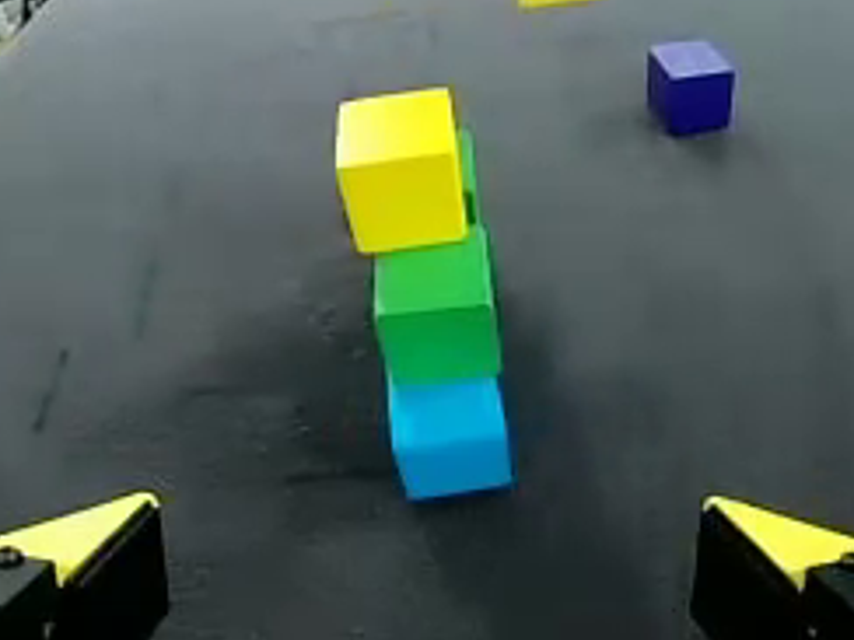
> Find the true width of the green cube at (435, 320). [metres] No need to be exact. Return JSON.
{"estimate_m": 0.03}
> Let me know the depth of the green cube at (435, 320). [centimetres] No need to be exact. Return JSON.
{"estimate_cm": 18}
